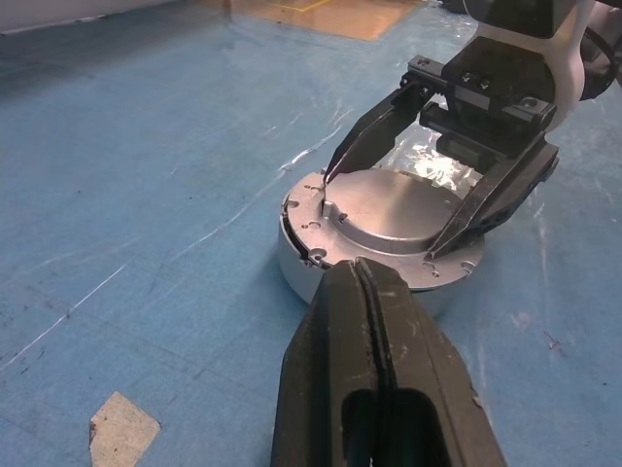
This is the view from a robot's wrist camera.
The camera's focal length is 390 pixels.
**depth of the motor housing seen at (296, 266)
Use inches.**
6.6 inches

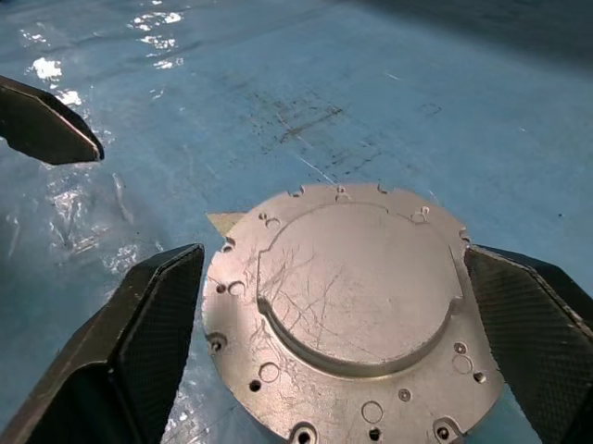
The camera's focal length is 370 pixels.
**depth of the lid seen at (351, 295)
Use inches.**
3.7 inches

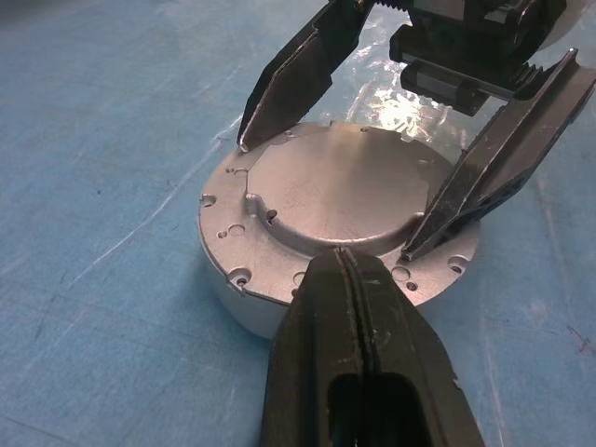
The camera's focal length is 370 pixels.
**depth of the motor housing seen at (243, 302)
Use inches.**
4.2 inches

